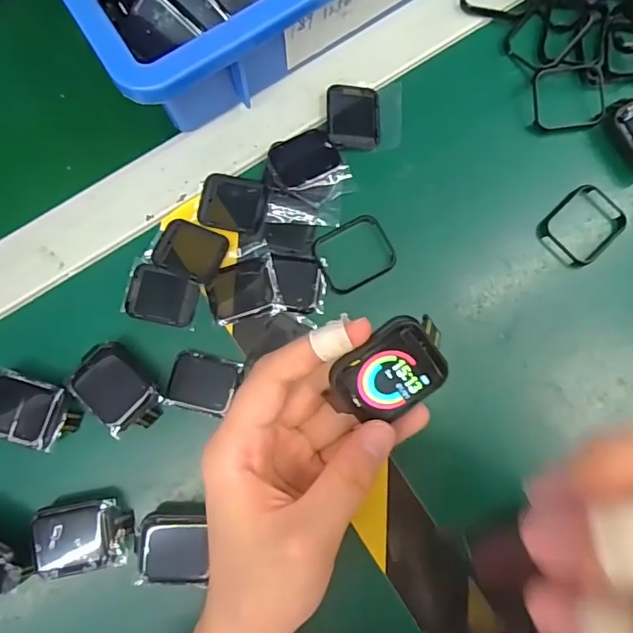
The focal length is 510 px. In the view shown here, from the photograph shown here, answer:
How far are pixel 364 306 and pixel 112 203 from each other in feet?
0.537

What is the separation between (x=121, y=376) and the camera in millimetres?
276

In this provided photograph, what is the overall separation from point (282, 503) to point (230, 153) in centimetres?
21.0

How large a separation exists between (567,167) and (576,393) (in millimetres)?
638

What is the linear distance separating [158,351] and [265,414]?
12.4 centimetres

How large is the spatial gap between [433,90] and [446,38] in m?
0.036

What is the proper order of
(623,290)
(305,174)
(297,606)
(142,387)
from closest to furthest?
(297,606), (142,387), (305,174), (623,290)

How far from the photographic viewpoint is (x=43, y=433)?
0.277m

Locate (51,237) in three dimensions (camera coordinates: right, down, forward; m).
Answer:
(-0.157, -0.047, 0.305)

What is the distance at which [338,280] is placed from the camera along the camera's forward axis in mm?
301

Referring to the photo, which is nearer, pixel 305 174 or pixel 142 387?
pixel 142 387

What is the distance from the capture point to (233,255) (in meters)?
0.305

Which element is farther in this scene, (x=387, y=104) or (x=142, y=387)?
(x=387, y=104)

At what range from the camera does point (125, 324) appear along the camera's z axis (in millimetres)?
298

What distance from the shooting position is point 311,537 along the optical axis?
0.606ft

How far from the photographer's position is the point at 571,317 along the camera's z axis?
83.6 cm

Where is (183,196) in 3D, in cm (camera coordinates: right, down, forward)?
(-8.0, -7.3, 31.0)

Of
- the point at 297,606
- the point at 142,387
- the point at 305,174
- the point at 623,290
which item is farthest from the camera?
the point at 623,290

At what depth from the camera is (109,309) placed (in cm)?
29.9

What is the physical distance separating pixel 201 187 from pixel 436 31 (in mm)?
179

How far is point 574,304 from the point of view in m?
0.828

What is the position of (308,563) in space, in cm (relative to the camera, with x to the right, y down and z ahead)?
(-0.3, 8.9, 18.6)
